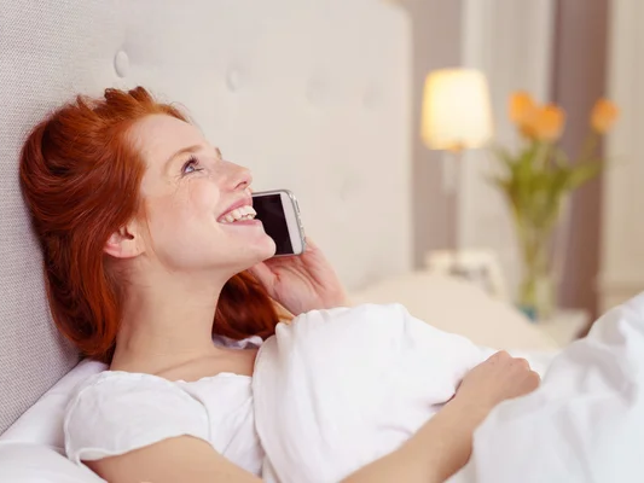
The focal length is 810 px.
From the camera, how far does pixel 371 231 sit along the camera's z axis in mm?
1745

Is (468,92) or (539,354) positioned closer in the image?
(539,354)

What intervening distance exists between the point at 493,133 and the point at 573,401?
238cm

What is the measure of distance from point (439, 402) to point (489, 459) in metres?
0.17

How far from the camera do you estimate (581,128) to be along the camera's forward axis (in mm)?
3246

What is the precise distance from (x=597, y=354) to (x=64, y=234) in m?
0.55

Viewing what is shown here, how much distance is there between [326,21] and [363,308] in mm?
854

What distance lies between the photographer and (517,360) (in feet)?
2.88

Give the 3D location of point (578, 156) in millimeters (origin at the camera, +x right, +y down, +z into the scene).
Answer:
(1030, -342, 3262)

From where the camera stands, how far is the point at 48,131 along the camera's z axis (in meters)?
0.86

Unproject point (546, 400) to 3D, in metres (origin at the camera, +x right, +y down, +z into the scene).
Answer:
(0.19, 0.14, 0.69)

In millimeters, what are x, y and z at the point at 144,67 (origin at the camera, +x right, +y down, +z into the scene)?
(-232, -228, 1060)

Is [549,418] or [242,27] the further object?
[242,27]

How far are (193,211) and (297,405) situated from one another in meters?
0.23

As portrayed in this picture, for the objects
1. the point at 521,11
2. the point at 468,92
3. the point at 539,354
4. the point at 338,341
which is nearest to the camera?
the point at 338,341

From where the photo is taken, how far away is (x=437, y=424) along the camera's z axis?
77 centimetres

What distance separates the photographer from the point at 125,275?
0.87 m

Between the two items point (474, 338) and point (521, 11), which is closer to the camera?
point (474, 338)

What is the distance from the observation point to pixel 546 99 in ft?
10.5

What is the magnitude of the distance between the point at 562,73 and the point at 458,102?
1.20m

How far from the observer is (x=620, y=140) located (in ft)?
9.98

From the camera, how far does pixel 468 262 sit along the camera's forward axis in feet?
7.70

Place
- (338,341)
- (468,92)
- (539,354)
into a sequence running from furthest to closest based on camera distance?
1. (468,92)
2. (539,354)
3. (338,341)
